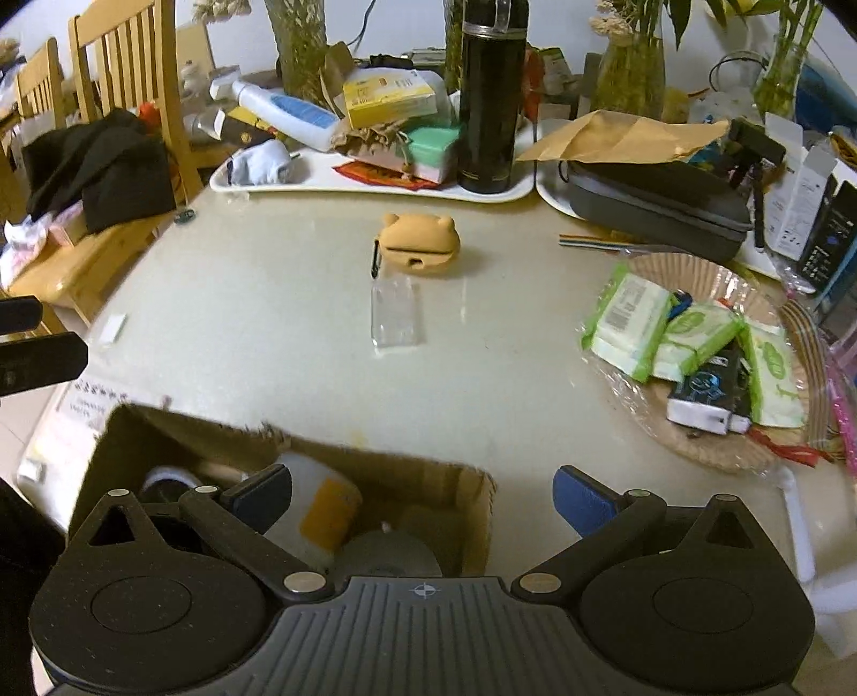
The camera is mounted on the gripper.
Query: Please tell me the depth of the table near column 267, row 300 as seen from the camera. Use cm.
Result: 34.7 centimetres, roughly.
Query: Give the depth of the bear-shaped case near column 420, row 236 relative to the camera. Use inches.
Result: It's roughly 12.5 inches from the lens.
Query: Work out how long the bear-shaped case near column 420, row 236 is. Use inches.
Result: Around 2.7 inches long.
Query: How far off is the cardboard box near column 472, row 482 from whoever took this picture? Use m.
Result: Around 0.189 metres.
